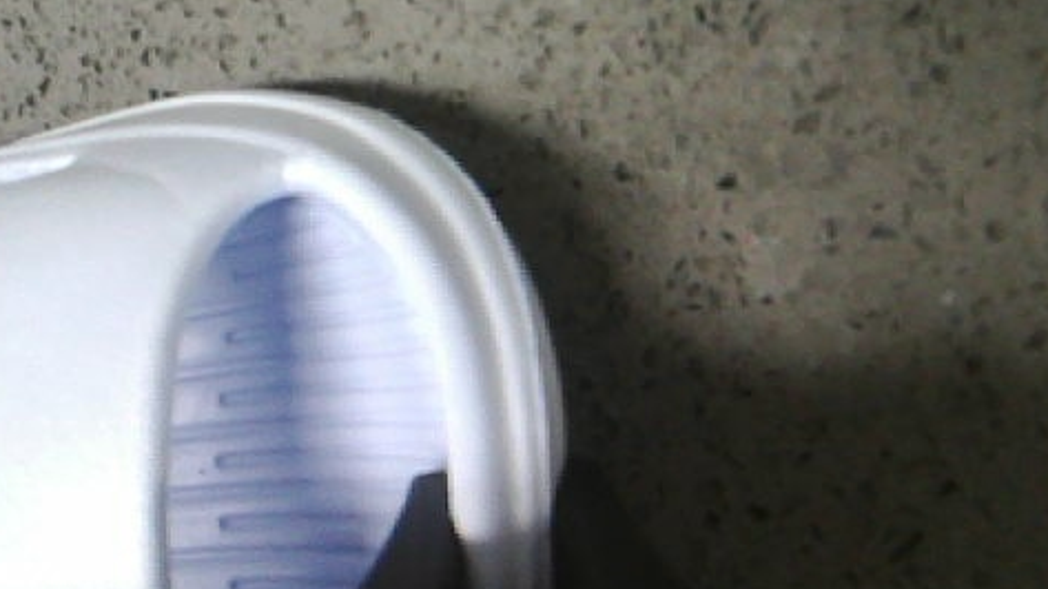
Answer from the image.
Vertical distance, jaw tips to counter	2 cm
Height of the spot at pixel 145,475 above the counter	3 cm
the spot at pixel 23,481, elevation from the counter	3 cm
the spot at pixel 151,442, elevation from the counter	3 cm
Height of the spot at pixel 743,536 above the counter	0 cm
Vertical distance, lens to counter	13 cm
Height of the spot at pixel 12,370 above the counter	3 cm
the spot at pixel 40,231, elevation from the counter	2 cm
